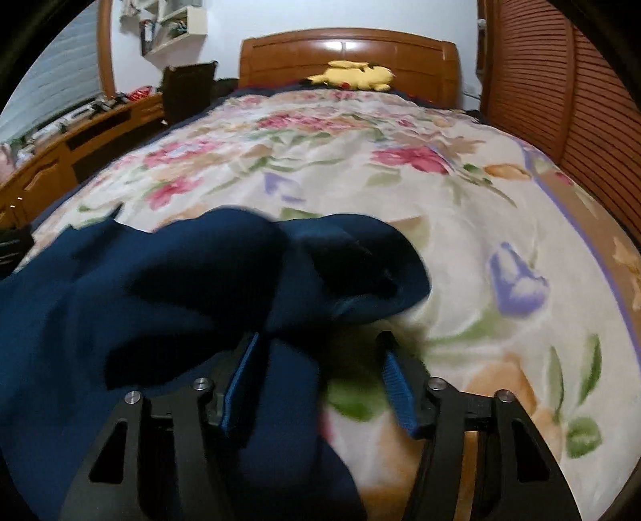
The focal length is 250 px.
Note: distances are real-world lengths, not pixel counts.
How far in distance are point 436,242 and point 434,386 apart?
0.659ft

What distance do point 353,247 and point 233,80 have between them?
74.13 inches

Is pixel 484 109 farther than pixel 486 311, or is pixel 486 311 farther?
pixel 484 109

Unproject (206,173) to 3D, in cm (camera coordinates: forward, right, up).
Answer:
(39.4, -20.0, 18.3)

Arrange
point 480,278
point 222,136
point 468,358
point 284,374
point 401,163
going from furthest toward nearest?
1. point 222,136
2. point 401,163
3. point 480,278
4. point 468,358
5. point 284,374

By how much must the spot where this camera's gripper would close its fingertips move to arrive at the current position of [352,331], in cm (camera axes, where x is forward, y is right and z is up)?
(3.0, 2.0, 0.1)

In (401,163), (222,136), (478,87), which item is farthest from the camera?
(478,87)

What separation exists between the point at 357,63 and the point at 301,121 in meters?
0.84

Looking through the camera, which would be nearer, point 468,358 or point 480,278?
point 468,358

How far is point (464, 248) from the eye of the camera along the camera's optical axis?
23.2cm

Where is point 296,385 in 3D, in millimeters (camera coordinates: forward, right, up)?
(119, -12, -55)

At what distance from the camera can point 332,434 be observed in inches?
4.53

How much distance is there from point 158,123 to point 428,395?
191.7 cm

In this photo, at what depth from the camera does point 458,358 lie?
0.15m

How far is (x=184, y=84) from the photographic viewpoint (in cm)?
85.9

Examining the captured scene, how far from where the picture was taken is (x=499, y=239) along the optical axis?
0.24 metres

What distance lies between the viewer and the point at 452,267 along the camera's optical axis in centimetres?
21.4

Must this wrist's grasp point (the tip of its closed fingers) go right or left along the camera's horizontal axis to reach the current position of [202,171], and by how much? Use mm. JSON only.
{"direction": "left", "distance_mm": 220}

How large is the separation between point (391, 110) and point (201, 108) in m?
1.03

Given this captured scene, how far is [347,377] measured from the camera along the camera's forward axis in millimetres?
138

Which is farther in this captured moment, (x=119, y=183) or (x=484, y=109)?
(x=484, y=109)

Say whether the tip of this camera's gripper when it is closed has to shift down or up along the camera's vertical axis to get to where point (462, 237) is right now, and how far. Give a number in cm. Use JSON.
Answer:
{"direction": "up", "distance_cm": 7.9}

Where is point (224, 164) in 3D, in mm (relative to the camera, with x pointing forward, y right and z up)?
(421, -179, 211)

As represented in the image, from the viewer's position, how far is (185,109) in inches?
37.97

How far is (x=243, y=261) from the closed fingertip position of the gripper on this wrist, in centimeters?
5.9

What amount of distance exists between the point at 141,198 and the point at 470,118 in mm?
1320

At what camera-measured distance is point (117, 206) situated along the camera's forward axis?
0.34 m
